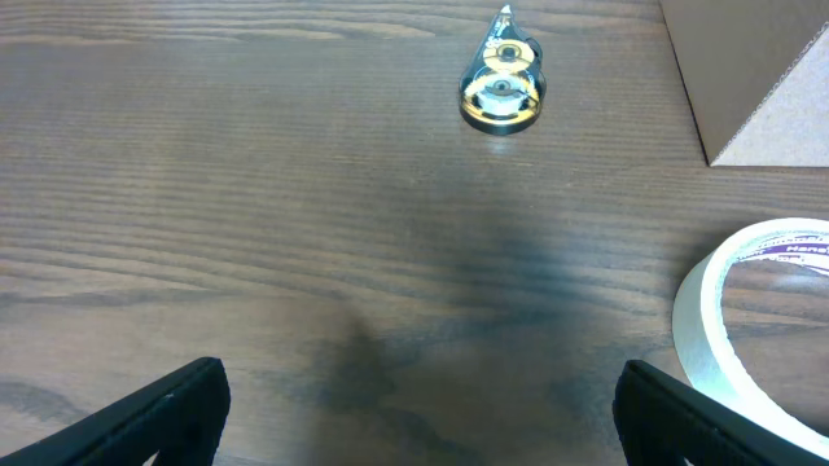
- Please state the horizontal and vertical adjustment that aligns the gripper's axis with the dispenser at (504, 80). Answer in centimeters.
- The alignment correction needed for the dispenser at (504, 80) in gripper coordinates is 4.7 centimeters right and 4.7 centimeters up.
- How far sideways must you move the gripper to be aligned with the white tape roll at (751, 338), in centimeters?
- For the white tape roll at (751, 338): 13.4 centimeters right.
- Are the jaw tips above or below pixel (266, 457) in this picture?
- In the picture, the jaw tips are above pixel (266, 457).
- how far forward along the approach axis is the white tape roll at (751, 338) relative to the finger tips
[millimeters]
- Roughly 61 millimeters.
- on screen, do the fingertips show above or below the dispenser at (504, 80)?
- The fingertips appear below the dispenser at (504, 80) in the 2D image.
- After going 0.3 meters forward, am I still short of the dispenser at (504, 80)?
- Nope
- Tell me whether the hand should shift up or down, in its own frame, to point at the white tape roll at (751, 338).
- In the end effector's frame, pointing straight at the white tape roll at (751, 338) requires the gripper to move down.
